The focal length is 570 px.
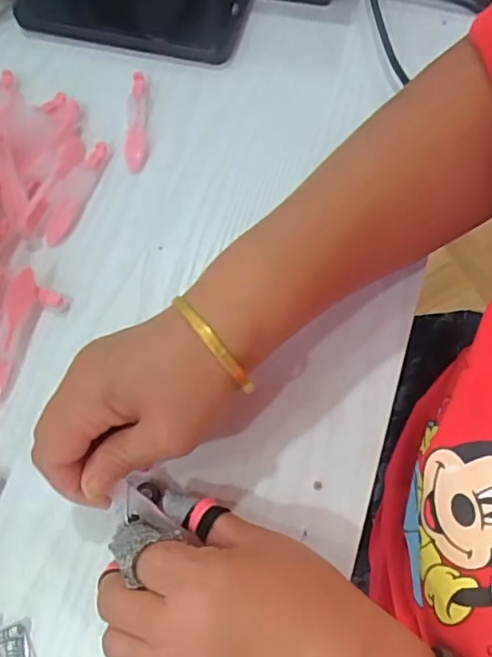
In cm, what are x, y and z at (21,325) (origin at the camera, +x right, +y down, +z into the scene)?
(-12.8, 0.3, 34.5)

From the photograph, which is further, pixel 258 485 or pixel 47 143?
pixel 47 143

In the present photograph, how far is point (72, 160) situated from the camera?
390 millimetres

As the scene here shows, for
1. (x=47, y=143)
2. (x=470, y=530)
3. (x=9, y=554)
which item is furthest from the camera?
(x=47, y=143)

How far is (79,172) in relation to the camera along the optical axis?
38.9 centimetres

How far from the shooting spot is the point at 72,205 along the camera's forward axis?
386mm

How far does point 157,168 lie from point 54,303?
0.113m

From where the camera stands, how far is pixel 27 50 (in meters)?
0.455

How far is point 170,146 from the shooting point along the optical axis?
1.335 feet

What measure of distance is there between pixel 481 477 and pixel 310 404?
98 millimetres

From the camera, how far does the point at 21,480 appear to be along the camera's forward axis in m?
0.309

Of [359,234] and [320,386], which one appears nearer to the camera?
[359,234]

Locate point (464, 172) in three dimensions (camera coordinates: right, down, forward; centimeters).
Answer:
(11.3, -7.6, 29.5)

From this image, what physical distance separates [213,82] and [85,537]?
1.036 ft

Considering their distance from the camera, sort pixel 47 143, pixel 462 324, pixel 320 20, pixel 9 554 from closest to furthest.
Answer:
1. pixel 9 554
2. pixel 47 143
3. pixel 320 20
4. pixel 462 324

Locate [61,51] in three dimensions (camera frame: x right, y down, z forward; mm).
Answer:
(-128, -189, 451)

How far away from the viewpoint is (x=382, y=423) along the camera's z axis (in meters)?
0.307

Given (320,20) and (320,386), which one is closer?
(320,386)

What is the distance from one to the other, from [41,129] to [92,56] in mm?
78

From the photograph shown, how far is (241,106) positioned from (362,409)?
9.44 inches

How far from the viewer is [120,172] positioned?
1.292ft

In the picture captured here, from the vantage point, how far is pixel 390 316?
13.38 inches

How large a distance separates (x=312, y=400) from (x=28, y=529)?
166mm
